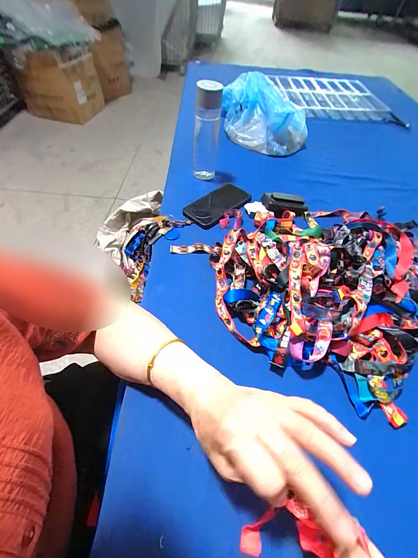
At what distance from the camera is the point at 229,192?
64.6cm

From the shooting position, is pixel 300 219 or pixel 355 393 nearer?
pixel 355 393

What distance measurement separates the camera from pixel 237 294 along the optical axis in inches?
16.61

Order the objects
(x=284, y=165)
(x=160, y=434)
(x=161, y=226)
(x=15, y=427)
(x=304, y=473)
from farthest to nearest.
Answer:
(x=284, y=165) → (x=161, y=226) → (x=160, y=434) → (x=15, y=427) → (x=304, y=473)

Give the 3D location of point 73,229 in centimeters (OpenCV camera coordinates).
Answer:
(-78.0, -28.2, 150.8)

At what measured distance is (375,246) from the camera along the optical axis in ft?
1.75

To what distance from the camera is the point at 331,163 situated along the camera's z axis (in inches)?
31.91

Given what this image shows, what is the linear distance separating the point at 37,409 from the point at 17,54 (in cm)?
282.2

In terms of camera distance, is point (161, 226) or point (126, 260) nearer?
point (161, 226)

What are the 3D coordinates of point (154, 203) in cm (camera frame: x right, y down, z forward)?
(-22.3, -30.9, 107.7)

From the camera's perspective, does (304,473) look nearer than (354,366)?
Yes

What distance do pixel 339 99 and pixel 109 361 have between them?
4.465 feet

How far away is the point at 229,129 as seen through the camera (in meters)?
0.82

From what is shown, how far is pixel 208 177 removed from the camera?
68.1 centimetres

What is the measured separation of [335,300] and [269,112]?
24.46 inches

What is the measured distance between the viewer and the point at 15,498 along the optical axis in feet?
0.71

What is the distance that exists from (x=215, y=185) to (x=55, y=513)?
0.69 m

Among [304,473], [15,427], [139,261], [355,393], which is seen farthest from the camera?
[139,261]

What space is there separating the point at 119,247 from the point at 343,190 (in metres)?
0.85

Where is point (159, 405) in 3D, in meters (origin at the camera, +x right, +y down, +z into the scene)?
(-0.066, 0.168, 0.351)

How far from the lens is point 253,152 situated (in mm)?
811

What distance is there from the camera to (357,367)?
38.6 cm

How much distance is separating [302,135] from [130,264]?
76.2 centimetres
